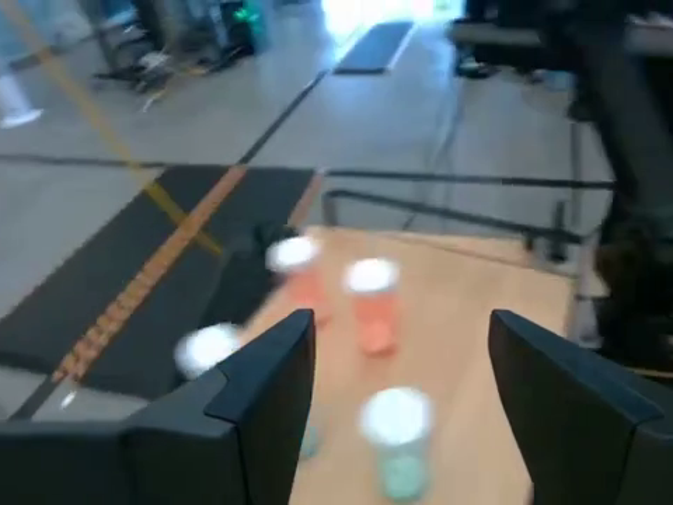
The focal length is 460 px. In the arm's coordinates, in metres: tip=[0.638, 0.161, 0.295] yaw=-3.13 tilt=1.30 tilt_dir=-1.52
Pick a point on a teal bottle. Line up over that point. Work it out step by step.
Teal bottle: pixel (397, 443)
Where the gripper would land: below the image
Gap right in the image ≈ -0.005 m
Gap up in the image ≈ 0.024 m
Image right, in the arm's axes = (cos(yaw), sin(yaw)) = (cos(-3.13), sin(-3.13)) = (-1.000, -0.012)
Image up, in the arm's axes = (-sin(yaw), cos(yaw)) = (0.012, -1.000)
Move = gap right × image right + gap up × image up = -0.005 × (-1.000, -0.012) + 0.024 × (0.012, -1.000) = (0.005, -0.024) m
Goal = tip + move = (0.638, 0.161) + (0.005, -0.024) = (0.643, 0.137) m
Length of the move = √(0.005² + (-0.024)²) = 0.025 m
Lined up before the move (within 0.02 m)? 0.025 ≥ 0.02, so no
